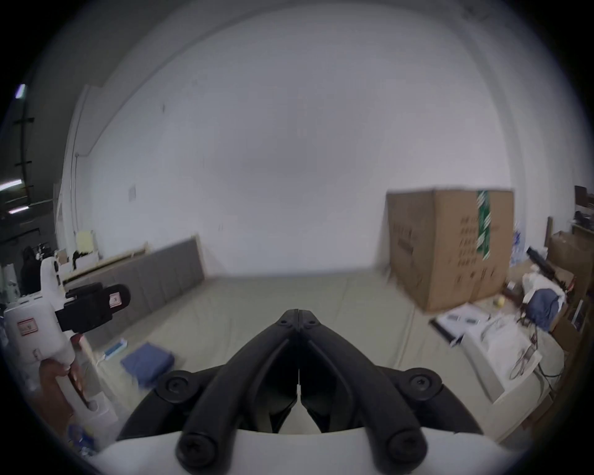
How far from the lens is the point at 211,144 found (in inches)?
47.84

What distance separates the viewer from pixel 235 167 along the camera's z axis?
1.221 m

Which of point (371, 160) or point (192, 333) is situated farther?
point (371, 160)

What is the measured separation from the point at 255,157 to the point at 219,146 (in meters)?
0.353

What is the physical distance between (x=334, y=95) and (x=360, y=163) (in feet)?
1.781

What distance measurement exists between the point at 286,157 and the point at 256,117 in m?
0.415

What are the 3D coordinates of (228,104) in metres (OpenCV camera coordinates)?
(-0.565, -1.104, 1.112)

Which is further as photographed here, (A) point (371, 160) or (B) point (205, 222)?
(B) point (205, 222)

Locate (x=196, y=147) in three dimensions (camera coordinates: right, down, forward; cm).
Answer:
(-87.8, -78.9, 124.8)

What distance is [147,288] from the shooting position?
817 millimetres

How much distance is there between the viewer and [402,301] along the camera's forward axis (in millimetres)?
689

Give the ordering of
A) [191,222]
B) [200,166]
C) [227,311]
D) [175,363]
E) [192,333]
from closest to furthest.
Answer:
[175,363]
[192,333]
[227,311]
[200,166]
[191,222]

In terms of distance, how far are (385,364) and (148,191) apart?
2347mm

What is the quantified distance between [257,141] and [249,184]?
12.86 inches

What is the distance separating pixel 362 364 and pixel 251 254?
1338mm

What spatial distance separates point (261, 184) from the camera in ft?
3.975

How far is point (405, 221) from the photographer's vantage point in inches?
31.48

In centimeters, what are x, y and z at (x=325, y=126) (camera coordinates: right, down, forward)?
(19.8, -76.1, 103.3)

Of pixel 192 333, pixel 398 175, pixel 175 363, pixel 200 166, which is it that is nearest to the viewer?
pixel 175 363

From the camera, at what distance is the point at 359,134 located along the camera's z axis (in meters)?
1.003

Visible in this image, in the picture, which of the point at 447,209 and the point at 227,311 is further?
the point at 227,311

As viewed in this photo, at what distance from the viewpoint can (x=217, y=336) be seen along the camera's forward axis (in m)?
0.624

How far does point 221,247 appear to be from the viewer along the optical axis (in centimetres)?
138.1
